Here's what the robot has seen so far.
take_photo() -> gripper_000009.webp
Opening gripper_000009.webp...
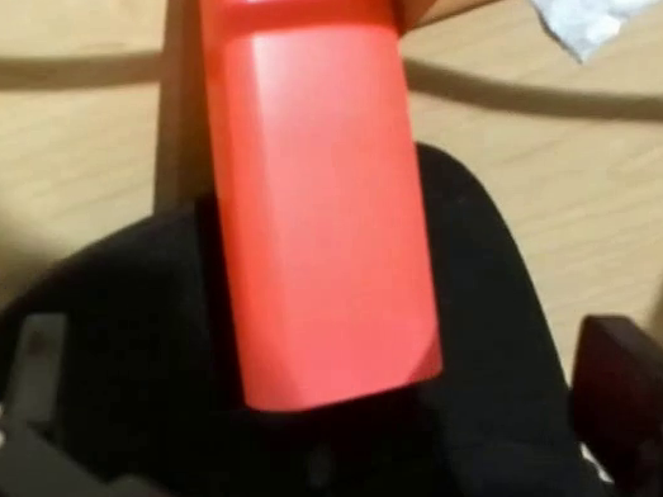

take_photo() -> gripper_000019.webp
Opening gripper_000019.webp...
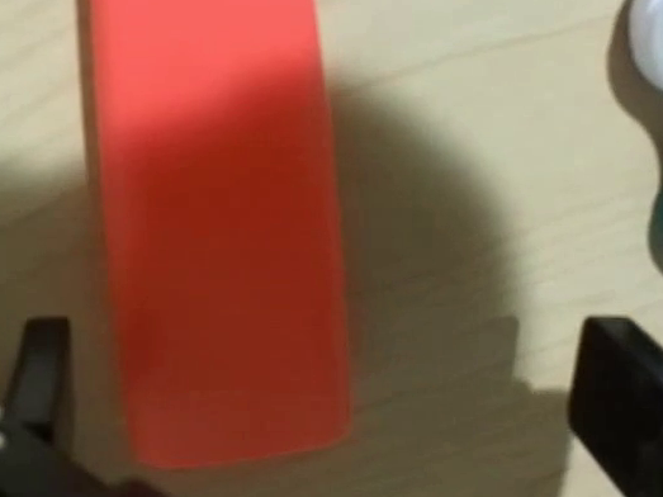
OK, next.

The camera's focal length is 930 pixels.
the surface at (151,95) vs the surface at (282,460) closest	The surface at (151,95).
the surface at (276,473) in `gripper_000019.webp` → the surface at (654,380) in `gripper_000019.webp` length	0.08 m.
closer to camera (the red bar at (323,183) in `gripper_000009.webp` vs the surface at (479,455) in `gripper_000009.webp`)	The red bar at (323,183) in `gripper_000009.webp`.
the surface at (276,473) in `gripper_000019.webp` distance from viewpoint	0.20 m.
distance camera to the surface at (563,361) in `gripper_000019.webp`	0.20 m.
